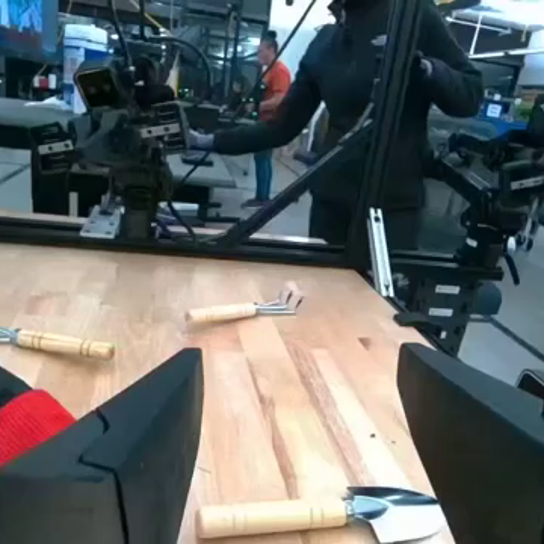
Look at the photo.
- To retreat from the wooden tool handle at 38,340, should a gripper at the image's centre head left or right in the picture?
- Right
- To push the glove at 27,416 out of the shot without it ever being centred, should the camera turn right or left?
- Right
- Which side edge of the image, right or left, would the glove at 27,416 reach if pushed sideways along the longest route out?
- Right
